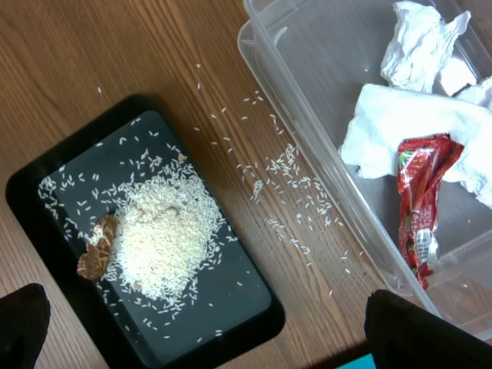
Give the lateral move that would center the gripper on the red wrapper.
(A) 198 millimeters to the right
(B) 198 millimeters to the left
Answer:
(A) 198 millimeters to the right
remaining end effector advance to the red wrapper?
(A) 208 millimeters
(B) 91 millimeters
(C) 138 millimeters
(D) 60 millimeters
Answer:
(A) 208 millimeters
